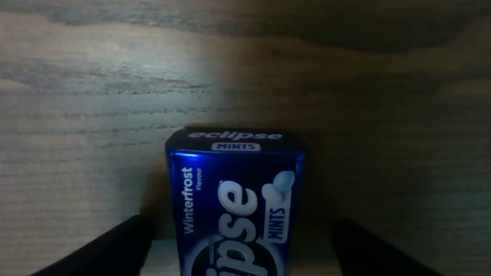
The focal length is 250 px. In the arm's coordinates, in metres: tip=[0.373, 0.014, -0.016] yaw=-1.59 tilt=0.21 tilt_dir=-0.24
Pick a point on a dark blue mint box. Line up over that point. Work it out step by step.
Dark blue mint box: pixel (235, 203)
Spot straight below the gripper: (244, 217)
Offset right in the image ≈ -0.003 m
Offset up in the image ≈ 0.021 m
Image right, in the arm's axes = (cos(yaw), sin(yaw)) = (cos(-1.59), sin(-1.59)) = (-0.019, -1.000)
Image up, in the arm's axes = (-sin(yaw), cos(yaw)) = (1.000, -0.019)
Move = offset right × image right + offset up × image up = -0.003 × (-0.019, -1.000) + 0.021 × (1.000, -0.019) = (0.021, 0.003) m
New position = tip + move = (0.373, 0.014) + (0.021, 0.003) = (0.394, 0.017) m
Distance to move = √(0.021² + 0.003²) = 0.021 m
Already lined up (within 0.02 m)? 0.021 ≥ 0.02, so no
